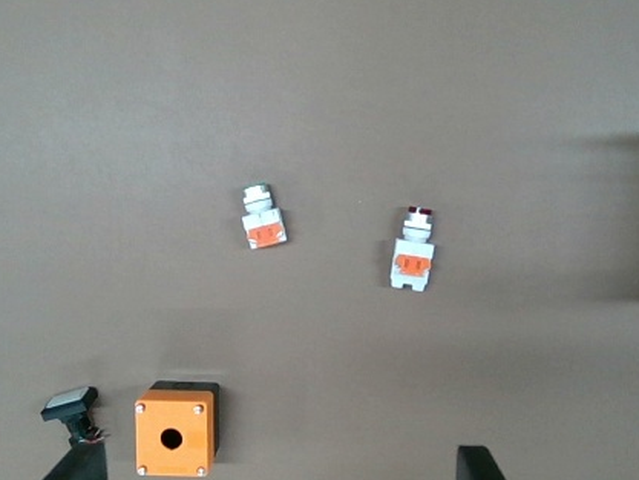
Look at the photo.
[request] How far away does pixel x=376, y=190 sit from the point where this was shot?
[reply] 24.2 inches from the camera.
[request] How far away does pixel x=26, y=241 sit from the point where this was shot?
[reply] 24.7 inches from the camera.
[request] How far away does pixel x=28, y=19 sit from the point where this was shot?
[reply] 24.0 inches from the camera.
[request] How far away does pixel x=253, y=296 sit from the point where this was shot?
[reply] 24.7 inches from the camera.
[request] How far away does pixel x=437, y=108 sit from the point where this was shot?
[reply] 23.9 inches from the camera.
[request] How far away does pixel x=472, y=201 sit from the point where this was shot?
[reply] 24.2 inches from the camera.
